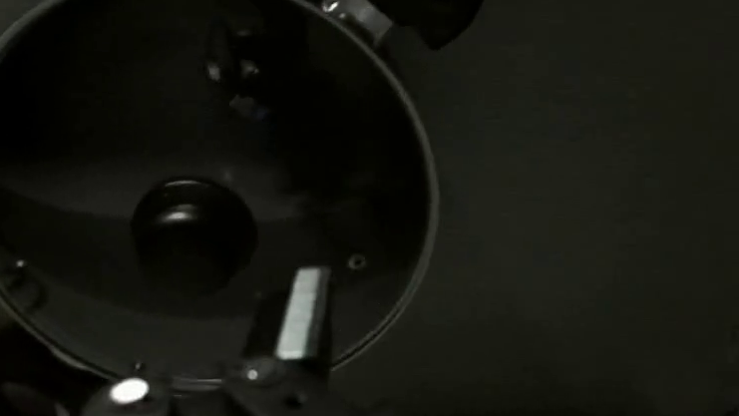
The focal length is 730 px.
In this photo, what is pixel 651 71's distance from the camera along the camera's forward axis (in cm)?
46.7

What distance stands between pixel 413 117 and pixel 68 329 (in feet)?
0.789

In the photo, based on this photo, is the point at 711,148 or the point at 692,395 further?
the point at 692,395

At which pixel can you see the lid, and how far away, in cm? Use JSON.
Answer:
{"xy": [91, 121], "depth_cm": 45.9}

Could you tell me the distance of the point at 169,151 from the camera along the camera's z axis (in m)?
0.474

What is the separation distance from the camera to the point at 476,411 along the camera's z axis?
23.92 inches

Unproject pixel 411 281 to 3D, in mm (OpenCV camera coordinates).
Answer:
(23, 41, 403)

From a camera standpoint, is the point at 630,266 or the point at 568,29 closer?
the point at 568,29

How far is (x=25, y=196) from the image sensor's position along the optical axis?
0.437 meters

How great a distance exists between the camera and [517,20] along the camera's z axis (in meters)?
0.450

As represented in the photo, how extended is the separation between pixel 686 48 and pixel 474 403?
0.321 meters

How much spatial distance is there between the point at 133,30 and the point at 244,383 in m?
0.371

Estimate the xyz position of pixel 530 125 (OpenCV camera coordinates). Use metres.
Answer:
(0.107, -0.055, 0.484)

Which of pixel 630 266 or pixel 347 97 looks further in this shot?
pixel 630 266

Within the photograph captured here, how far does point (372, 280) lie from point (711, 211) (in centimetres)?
26.1

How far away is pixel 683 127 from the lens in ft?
1.595

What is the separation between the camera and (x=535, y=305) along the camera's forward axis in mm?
555

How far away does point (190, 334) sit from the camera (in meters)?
0.450
